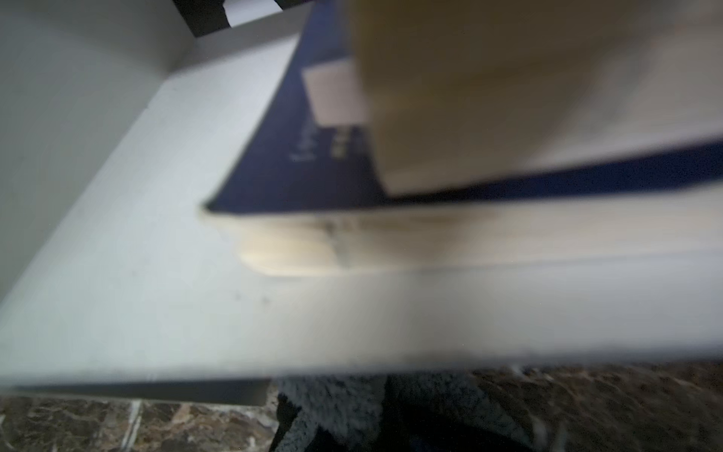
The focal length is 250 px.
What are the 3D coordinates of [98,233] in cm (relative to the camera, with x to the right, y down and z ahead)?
(-6.8, 0.0, 6.6)

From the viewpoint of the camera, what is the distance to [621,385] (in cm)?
11.9

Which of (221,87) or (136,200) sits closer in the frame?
(136,200)

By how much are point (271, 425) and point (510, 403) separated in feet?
0.419

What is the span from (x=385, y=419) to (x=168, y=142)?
0.103 meters

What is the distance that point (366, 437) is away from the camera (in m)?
0.062

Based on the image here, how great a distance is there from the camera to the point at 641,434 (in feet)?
0.360

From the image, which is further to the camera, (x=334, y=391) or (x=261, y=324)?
(x=334, y=391)

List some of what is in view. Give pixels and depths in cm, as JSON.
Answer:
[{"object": "cloth", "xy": [336, 403], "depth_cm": 6.3}]

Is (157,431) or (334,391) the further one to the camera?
(157,431)

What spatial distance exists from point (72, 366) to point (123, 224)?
3.2cm

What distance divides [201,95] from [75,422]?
0.228 m

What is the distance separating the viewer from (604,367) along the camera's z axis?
12.4 centimetres

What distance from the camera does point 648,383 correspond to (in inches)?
4.63

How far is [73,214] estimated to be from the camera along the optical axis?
0.240 feet

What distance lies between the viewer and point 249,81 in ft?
0.299

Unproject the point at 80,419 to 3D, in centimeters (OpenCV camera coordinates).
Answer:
(-18.9, 11.8, 17.2)

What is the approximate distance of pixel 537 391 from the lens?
125mm
